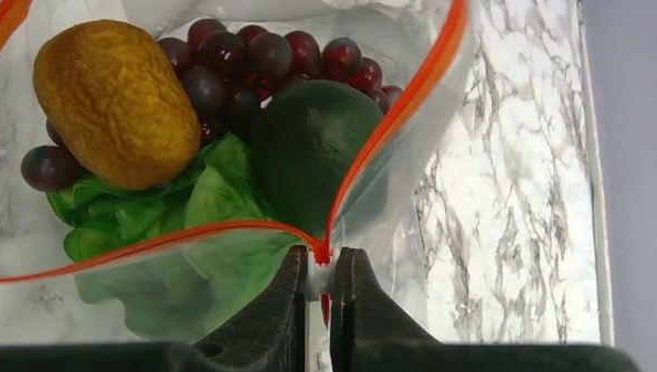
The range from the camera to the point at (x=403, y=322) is 9 cm.
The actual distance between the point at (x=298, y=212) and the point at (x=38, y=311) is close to 17 cm.
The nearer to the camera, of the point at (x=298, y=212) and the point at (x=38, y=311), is the point at (x=298, y=212).
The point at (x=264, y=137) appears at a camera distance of 19 cm.
